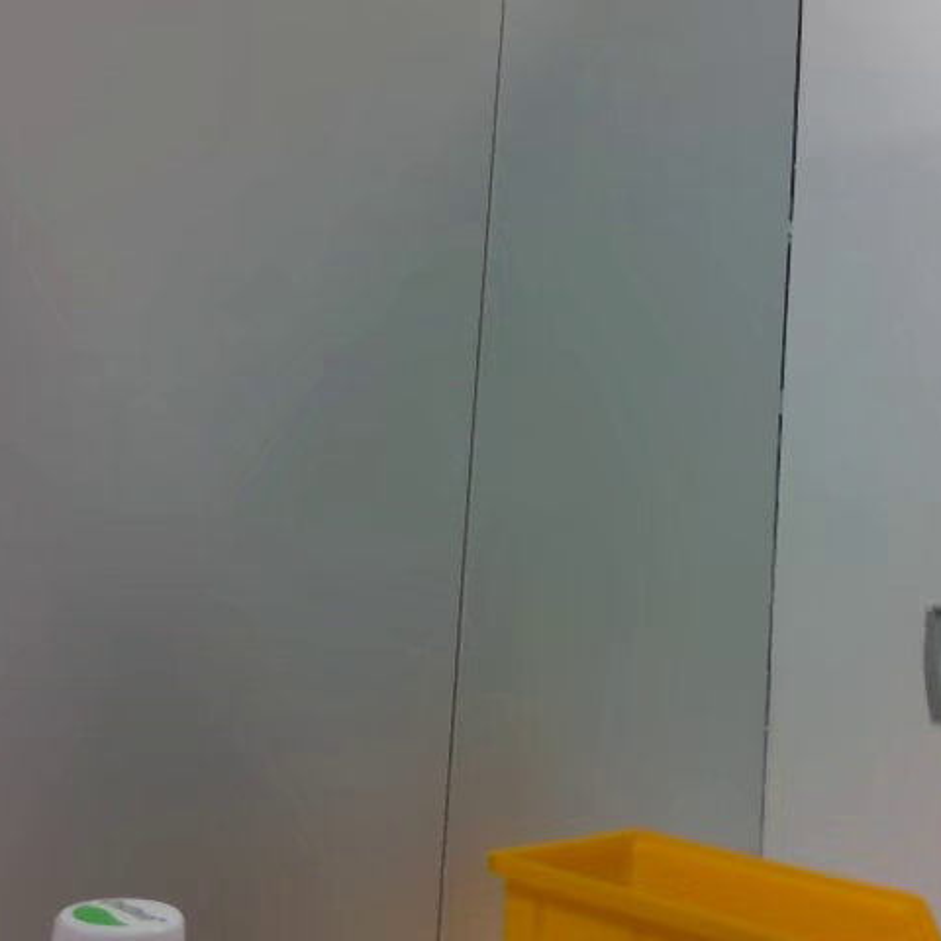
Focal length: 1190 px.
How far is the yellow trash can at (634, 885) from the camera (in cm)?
63.2
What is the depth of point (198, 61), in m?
0.58
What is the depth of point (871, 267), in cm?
99.7
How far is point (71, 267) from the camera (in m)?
0.52
